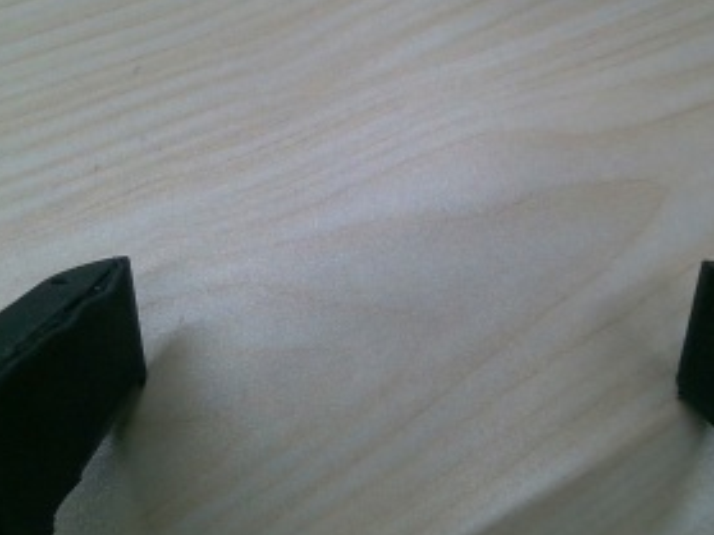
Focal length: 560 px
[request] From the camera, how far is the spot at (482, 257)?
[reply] About 10.6 cm
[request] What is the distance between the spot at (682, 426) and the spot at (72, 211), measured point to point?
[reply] About 12.0 cm
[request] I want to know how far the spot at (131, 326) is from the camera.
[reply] About 8.4 cm
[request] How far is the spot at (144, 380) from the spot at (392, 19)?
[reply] About 9.9 cm
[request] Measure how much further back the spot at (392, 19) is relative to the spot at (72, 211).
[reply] About 2.1 cm
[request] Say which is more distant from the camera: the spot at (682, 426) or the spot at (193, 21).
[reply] The spot at (193, 21)
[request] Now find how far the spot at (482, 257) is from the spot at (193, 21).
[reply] About 9.1 cm
